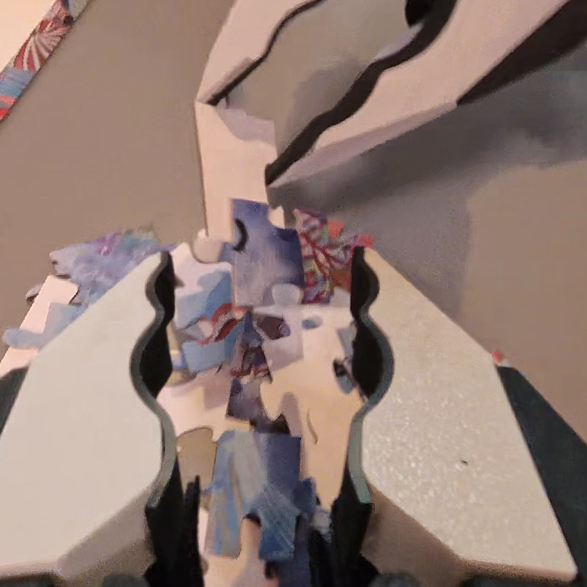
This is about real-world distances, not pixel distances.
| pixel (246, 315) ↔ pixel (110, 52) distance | 16.7 centimetres |
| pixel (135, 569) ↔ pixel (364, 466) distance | 3.5 centimetres |
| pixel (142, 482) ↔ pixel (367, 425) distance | 3.5 centimetres |
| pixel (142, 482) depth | 7.0 centimetres |
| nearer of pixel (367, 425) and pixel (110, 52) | pixel (367, 425) |
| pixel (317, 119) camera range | 16.8 centimetres |
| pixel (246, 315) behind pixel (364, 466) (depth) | 15.6 centimetres |
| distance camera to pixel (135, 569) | 6.9 centimetres |
